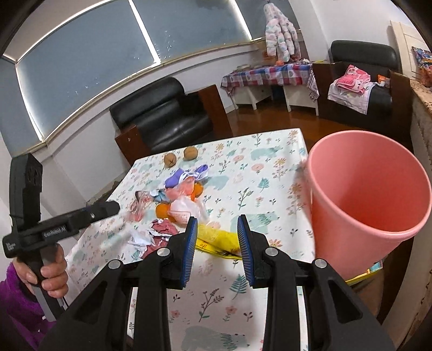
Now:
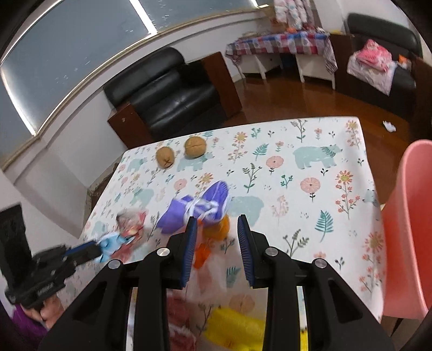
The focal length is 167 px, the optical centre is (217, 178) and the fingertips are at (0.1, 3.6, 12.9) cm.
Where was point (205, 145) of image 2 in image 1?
[197, 152]
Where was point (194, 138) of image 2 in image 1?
[190, 147]
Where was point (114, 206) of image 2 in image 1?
[128, 194]
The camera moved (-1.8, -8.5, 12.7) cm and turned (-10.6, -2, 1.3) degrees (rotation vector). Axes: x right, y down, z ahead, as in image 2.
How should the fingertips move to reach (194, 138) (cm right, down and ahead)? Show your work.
In image 1: (190, 147)
Lens distortion: small
Without the rotation = (190, 147) rotated by (10.6, 2, -1.3) degrees = (194, 114)
Parallax in y = 114 - 138 = -24 px
Pixels from centre = 114 - 178 = -64 px
Depth = (focal length × move down - pixels from centre × move ahead) / parallax = (167 × (-8.5) - (-64) × 12.7) / (-24) = (-1419.5 - (-812.8)) / (-24) = -606.7 / (-24) = 25.3 cm
Right of the camera = (x - centre x) × depth / focal length = (194 - 217) × 25.3 / 167 = -3.5 cm
Down from the camera = (y - centre y) × depth / focal length = (138 - 178) × 25.3 / 167 = -6.1 cm
From the fingertips = (right, down, depth) - fingertips = (-3.5, -6.1, 25.3) - (0.1, 3.6, 12.9) = (-3.6, -9.7, 12.4) cm
Between the fingers? no
